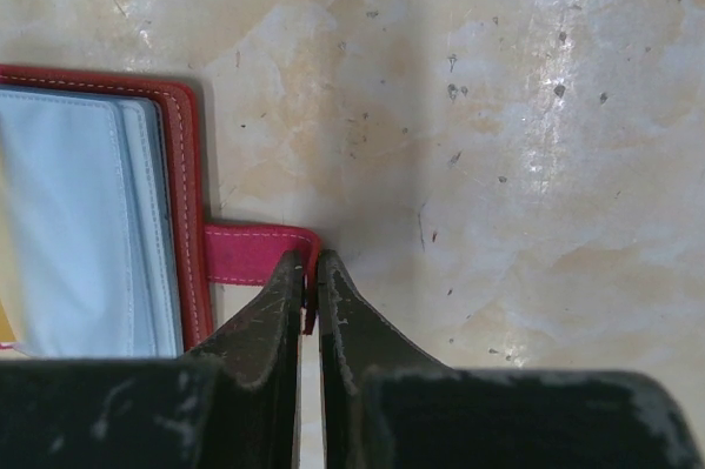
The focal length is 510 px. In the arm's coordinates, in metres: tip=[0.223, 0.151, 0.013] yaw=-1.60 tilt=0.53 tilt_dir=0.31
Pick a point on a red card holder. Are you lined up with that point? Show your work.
Red card holder: pixel (228, 254)
Where the gripper would land: (315, 256)
Error right in the image ~ -0.025 m
Error up in the image ~ 0.000 m
Image right, in the arm's axes = (cos(yaw), sin(yaw)) = (cos(-1.60), sin(-1.60)) = (-0.029, -1.000)
Image up, in the arm's axes = (-sin(yaw), cos(yaw)) = (1.000, -0.029)
Move = error right * image right + error up * image up = -0.025 * (-0.029, -1.000) + 0.000 * (1.000, -0.029) = (0.001, 0.025) m
Goal = tip + move = (0.223, 0.151) + (0.001, 0.025) = (0.224, 0.176) m
Length of the move = sqrt(0.001**2 + 0.025**2) = 0.025 m
Lined up (within 0.02 m)? 0.025 >= 0.02, so no
